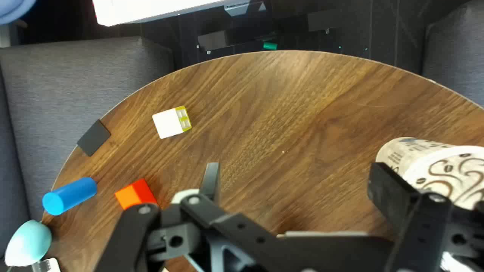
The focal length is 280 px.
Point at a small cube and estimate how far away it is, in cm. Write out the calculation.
Location: (169, 123)
Endpoints: (156, 127), (188, 117)
Apparent span = √((188 − 156)² + (127 − 117)²) = 34 px
Physical span ≈ 4.0 cm
Depth = focal length × physical span / apparent span = 280 × 4.0 / 34 = 32.9 cm
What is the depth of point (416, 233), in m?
0.088
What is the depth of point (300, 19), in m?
1.273
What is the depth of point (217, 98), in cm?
34.0
